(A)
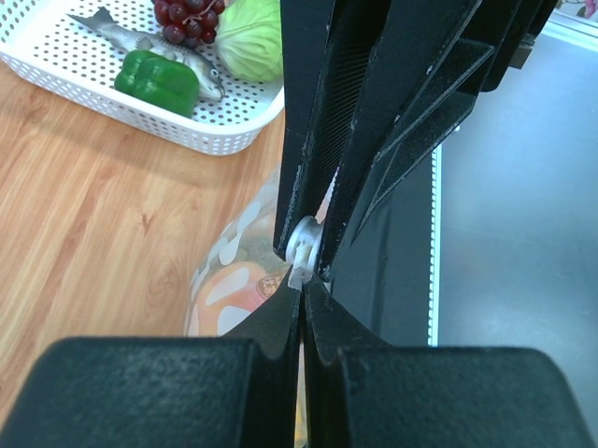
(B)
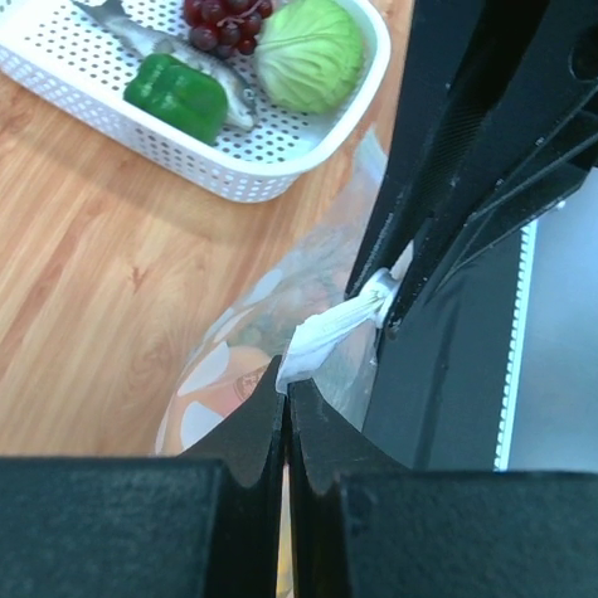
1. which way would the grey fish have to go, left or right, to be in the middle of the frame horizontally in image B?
Right
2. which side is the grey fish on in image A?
Left
